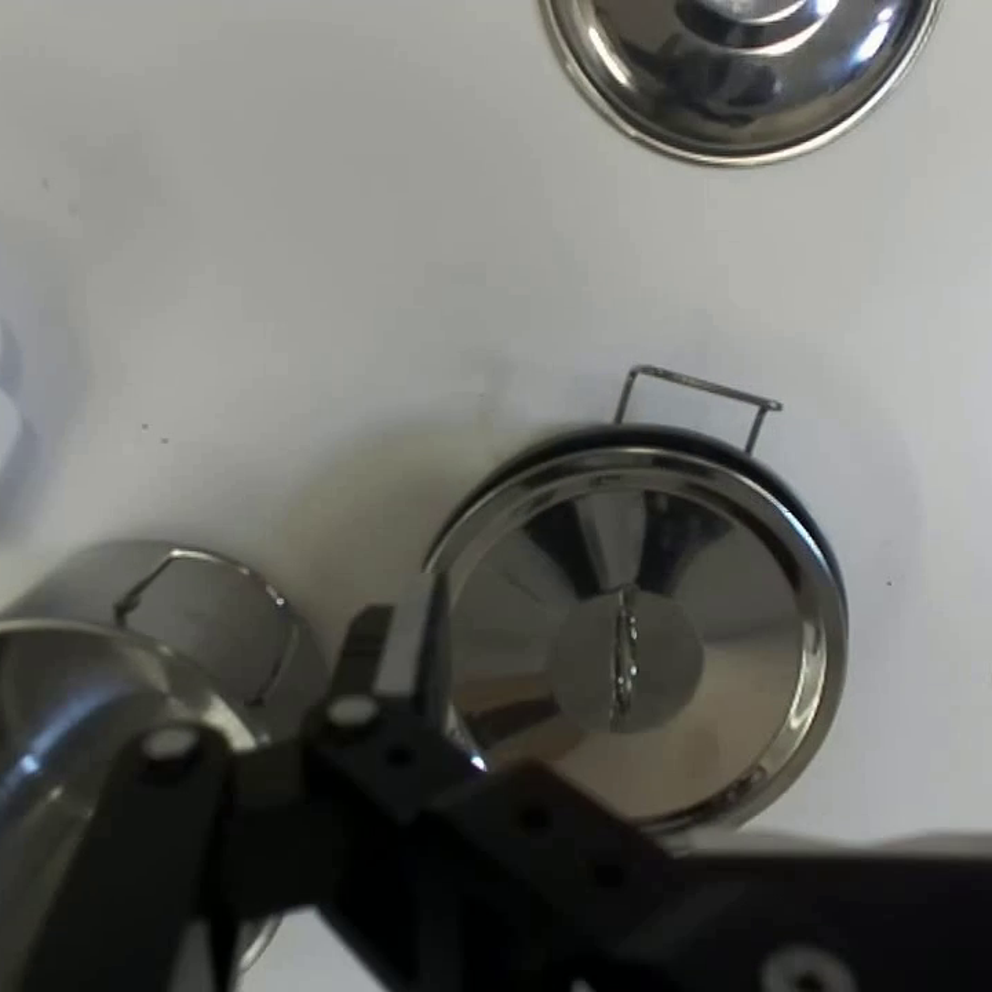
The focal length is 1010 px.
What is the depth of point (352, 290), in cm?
24.9
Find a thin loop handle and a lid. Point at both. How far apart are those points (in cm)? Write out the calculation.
Thin loop handle: at (766, 404), depth ≈ 25.5 cm
Lid: at (735, 80), depth ≈ 23.7 cm
Offset across the image ≈ 7.5 cm
Depth offset = 25.5 - 23.7 = 1.8 cm
Distance = √(offset across the image² + depth offset²) = √(7.5² + 1.8²) = 7.7 cm
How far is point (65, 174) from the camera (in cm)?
24.3
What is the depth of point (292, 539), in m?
0.26
